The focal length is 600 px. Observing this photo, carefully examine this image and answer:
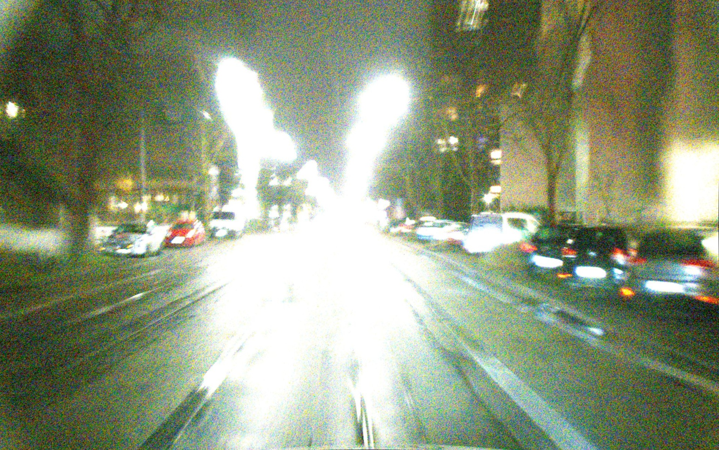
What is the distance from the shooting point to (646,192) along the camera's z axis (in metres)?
32.5

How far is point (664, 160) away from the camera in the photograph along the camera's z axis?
3210 centimetres

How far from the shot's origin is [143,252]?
2516cm

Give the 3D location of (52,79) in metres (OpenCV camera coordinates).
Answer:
(-10.59, -4.58, 20.47)

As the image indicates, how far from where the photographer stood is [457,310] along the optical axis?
10444 mm

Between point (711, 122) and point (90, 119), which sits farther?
point (711, 122)

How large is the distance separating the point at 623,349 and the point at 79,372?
20.7ft

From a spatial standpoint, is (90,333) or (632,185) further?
(632,185)

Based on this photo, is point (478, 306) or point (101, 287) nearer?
point (478, 306)

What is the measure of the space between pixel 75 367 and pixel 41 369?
0.32 meters

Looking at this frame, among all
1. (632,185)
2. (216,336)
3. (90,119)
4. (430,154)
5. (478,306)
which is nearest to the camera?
(216,336)

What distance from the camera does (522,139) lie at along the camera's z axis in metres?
53.0

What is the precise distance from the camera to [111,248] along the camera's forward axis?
24523 mm

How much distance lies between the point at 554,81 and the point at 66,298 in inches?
609

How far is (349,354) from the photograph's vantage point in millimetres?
6986

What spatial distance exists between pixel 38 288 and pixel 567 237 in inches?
497

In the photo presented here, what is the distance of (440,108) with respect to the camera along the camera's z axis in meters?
36.0

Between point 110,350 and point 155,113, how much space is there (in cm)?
7642

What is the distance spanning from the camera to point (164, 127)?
7836 cm

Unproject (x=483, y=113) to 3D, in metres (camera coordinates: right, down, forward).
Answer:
(6.58, -5.74, 33.68)

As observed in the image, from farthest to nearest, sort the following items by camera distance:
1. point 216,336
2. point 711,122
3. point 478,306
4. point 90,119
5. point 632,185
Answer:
point 632,185 → point 711,122 → point 90,119 → point 478,306 → point 216,336

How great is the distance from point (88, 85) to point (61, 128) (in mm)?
1676

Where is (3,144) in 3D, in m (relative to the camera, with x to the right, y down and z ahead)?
(-20.78, -4.18, 34.72)
